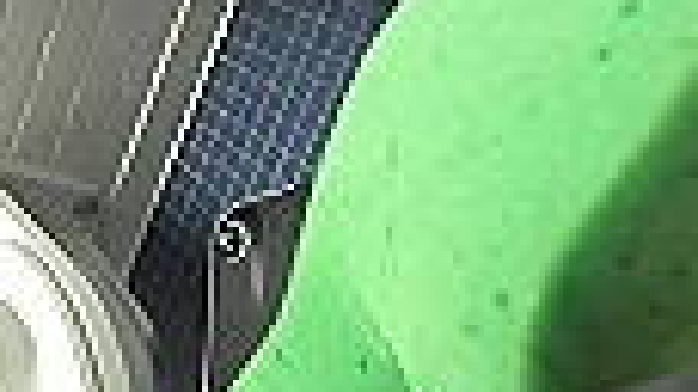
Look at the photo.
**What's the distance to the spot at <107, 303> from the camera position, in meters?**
0.729 m

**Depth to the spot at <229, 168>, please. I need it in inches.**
46.4 in

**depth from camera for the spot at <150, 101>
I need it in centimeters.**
117.8 cm

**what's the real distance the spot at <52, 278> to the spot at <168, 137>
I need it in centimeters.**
57.2 cm

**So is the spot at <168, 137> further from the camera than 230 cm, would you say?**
no

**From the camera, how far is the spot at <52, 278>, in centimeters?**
73.5 cm

